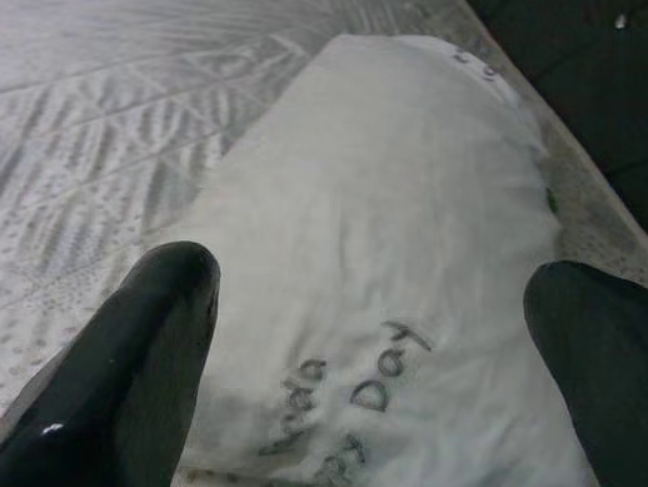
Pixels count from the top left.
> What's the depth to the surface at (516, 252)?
406 millimeters from the camera.
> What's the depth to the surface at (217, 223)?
382 millimeters from the camera.
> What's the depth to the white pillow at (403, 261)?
359 millimeters from the camera.
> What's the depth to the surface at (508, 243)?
407 millimeters from the camera.
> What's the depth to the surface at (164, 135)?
651 millimeters from the camera.
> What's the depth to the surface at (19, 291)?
457 millimeters from the camera.
